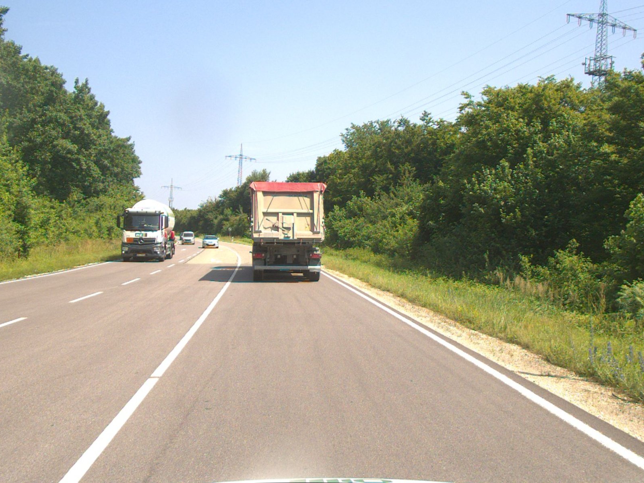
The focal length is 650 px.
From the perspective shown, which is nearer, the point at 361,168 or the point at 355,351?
the point at 355,351

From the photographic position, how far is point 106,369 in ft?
24.4

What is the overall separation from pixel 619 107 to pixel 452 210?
12753 millimetres

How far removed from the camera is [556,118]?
28353mm

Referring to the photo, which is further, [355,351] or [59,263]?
[59,263]

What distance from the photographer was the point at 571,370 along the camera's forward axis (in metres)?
8.29

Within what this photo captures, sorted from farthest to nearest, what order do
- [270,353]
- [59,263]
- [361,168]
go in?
1. [361,168]
2. [59,263]
3. [270,353]

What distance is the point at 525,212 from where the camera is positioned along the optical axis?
24.8 m

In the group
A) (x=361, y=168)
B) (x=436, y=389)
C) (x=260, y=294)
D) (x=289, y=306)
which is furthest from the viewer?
(x=361, y=168)

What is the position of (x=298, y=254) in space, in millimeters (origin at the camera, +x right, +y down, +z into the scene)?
(-842, 422, 22921)

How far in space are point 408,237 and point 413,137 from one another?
1058 inches

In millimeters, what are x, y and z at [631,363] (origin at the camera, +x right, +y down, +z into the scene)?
(3794, 1422, 8069)

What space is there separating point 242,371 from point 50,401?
7.29 feet

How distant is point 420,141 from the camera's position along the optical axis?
211 ft

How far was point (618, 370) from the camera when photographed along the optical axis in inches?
291

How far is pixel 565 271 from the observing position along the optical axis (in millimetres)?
19037

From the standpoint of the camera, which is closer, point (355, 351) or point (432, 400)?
point (432, 400)

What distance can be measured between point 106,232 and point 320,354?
58219 mm

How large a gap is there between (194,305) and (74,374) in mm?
7670

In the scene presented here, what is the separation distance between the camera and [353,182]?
67.5 meters

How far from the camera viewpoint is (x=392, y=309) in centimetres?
1432

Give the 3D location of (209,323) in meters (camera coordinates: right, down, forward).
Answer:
(-2.02, 1.41, 11.65)

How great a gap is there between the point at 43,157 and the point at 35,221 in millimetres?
28643
